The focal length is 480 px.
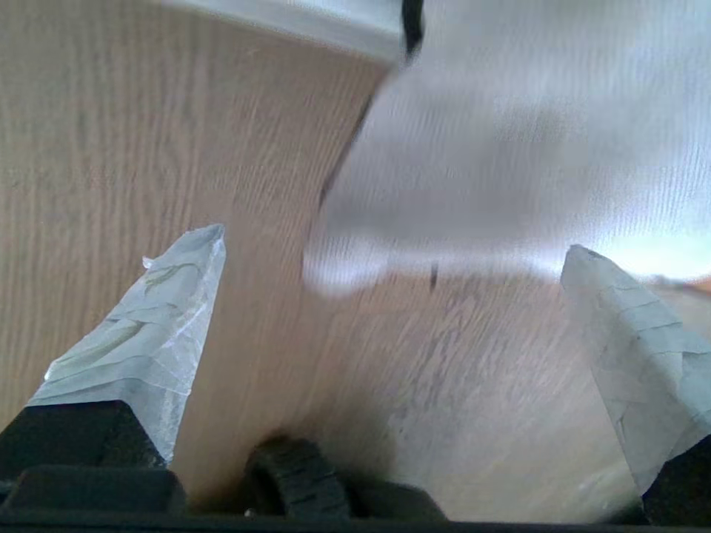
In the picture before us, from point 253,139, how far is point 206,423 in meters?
0.25

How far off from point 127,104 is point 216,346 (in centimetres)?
18.8

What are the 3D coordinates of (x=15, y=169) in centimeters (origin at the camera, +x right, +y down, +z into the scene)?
(-17.8, -5.1, 25.1)

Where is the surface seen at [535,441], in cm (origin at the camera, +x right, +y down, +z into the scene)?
(31.2, 30.3, 83.1)

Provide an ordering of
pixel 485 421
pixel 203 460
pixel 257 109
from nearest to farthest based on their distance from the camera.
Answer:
pixel 257 109
pixel 203 460
pixel 485 421

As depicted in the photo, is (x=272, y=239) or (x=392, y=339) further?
(x=392, y=339)

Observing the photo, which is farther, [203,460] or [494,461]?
[494,461]

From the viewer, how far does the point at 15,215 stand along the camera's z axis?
0.26 meters

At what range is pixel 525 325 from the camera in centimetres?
61.3

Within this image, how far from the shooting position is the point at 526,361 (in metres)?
0.67

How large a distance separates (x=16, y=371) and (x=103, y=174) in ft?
0.47

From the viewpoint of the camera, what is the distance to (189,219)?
1.025 feet

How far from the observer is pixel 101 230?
11.32 inches

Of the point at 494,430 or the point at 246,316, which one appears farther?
the point at 494,430

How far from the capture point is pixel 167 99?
0.897ft

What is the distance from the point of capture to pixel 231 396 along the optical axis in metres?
0.41

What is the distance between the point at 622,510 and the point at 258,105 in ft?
5.33

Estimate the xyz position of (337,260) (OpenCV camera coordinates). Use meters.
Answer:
(-0.015, -0.005, 0.397)

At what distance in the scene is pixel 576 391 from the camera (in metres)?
0.81

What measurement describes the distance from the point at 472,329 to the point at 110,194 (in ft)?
1.34

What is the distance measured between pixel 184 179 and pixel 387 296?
0.22 meters

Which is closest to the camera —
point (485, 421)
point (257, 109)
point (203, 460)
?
point (257, 109)

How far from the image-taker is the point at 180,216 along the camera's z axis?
0.31 meters
